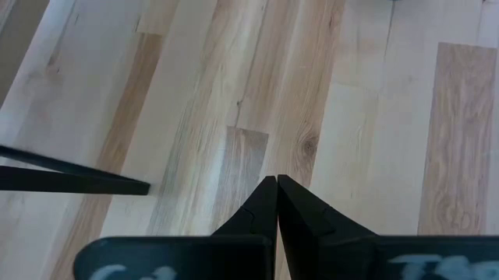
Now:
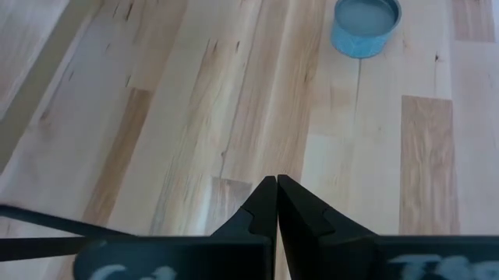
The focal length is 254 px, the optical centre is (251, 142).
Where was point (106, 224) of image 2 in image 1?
[119, 172]
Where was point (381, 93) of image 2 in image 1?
[415, 40]
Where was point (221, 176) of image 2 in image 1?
[237, 126]
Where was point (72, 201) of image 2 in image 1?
[84, 148]
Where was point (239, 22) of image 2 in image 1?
out of view
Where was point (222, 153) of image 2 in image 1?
[238, 102]
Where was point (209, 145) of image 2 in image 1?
[224, 94]
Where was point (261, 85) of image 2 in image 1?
[281, 30]
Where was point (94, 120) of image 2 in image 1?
[103, 66]
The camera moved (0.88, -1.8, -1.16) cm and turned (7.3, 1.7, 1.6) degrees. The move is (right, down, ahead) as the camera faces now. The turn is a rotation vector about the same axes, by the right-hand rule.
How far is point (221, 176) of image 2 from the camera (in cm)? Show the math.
In image 1: (237, 126)
Lens distortion: small
With the camera's turn undone = (237, 126) rotated by (-7.3, -1.7, -1.6) degrees = (229, 159)
Shift in y = 159 - 176 = -17 px
Pixels from centre = 159 - 142 = 17 px
Depth = (focal length * move down - pixels from centre * move ahead) / shift = (254 * (-1.8) - 17 * (-1.16)) / (-17) = (-457.2 - (-19.72)) / (-17) = -437.48 / (-17) = 25.7 cm
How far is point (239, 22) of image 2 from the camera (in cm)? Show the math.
In image 1: out of view, so can't triangulate
Estimated depth ≈ 30.8 cm
